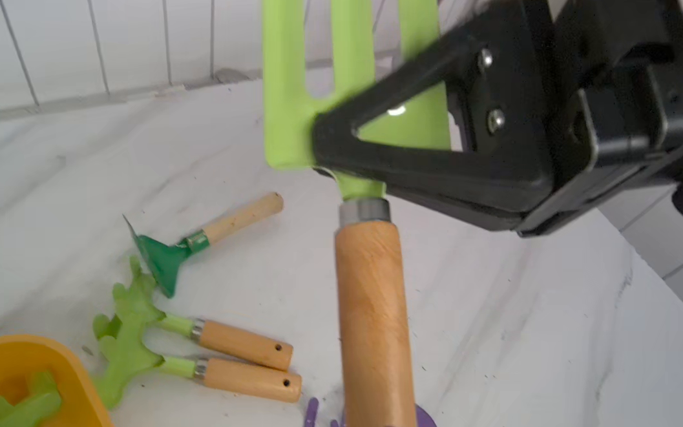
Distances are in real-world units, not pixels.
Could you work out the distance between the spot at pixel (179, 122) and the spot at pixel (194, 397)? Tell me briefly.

~30.2 cm

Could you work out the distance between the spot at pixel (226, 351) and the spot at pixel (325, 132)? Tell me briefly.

~27.0 cm

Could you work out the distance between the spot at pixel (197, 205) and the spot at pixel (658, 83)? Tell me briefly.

~40.6 cm

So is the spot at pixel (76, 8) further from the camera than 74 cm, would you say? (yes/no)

no

